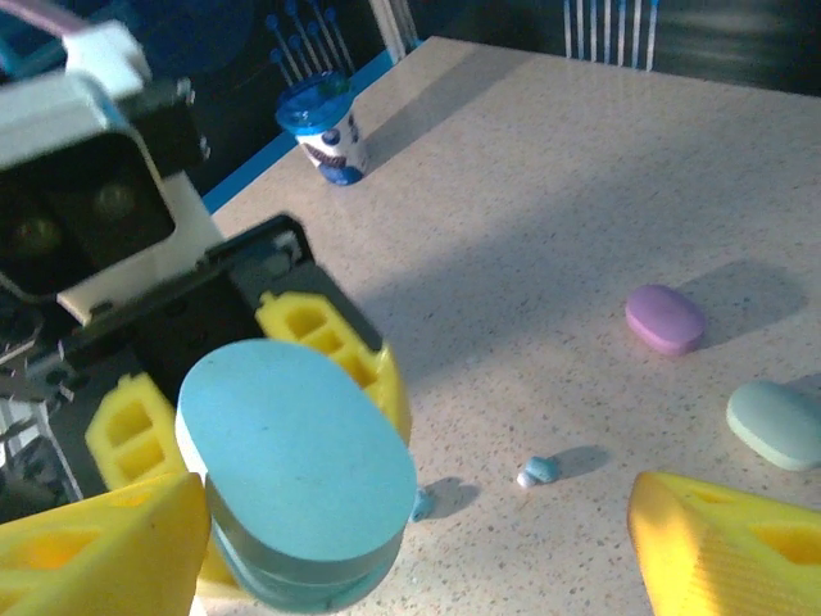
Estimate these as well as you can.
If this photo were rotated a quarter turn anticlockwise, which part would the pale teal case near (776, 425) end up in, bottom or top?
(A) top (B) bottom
A
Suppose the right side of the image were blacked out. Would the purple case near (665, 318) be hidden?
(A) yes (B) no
A
